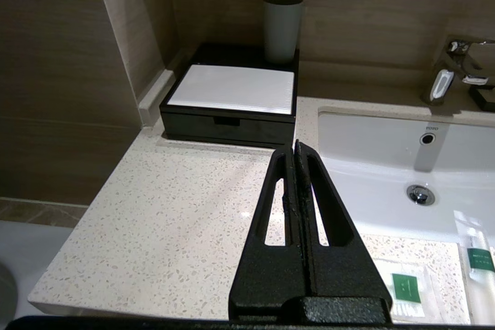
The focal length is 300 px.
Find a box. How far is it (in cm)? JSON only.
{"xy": [229, 106], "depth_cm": 46.7}
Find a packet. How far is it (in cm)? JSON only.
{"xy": [407, 288], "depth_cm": 32.8}
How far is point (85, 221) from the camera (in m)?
0.384
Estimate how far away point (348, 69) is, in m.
0.655
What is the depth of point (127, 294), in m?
0.319
